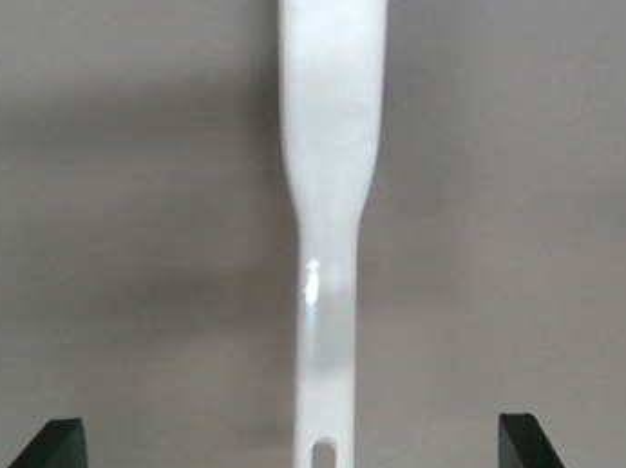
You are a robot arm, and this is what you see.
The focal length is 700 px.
Between point 51,271 and point 134,409, what's the distance, in m?
As the crow flies, point 51,271 to point 134,409 is 0.085m.
Tell which is farther away: point 288,18 or point 51,271.
Comparing how far point 288,18 and point 51,271 are from the camera, the farther is point 51,271.
Find the depth of point 344,423. Use m.
Point 344,423 lies at roughly 0.317m from the camera.
distance from point 344,423 to point 194,439, in m?
The distance of point 344,423 from point 194,439 is about 0.100m.
Tell me whether point 194,439 is closer to the camera than point 176,84.
No.
camera to point 134,409 distance pls
Use m.
Looking through the camera, point 134,409 is about 0.370m away.
Distance of point 85,273 from camera < 0.61m?
Yes.
